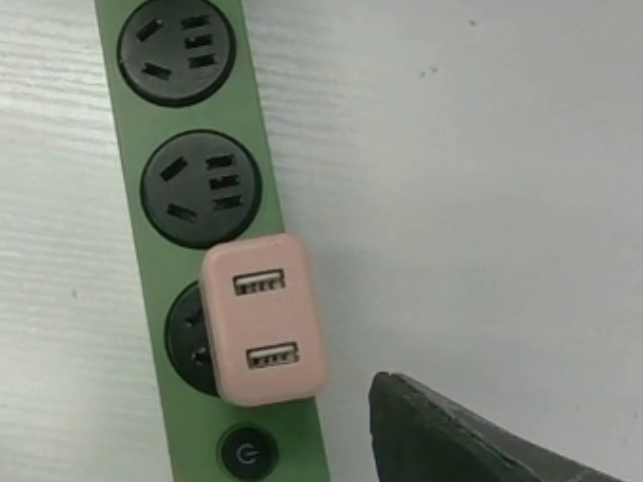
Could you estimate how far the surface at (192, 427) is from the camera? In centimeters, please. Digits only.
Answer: 23.6
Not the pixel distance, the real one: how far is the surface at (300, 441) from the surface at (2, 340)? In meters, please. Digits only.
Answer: 0.106
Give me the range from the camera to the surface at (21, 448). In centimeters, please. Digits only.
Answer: 25.7
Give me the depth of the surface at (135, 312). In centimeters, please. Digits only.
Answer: 26.9
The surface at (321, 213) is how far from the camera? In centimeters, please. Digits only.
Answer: 28.2
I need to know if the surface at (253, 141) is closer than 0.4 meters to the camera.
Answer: yep
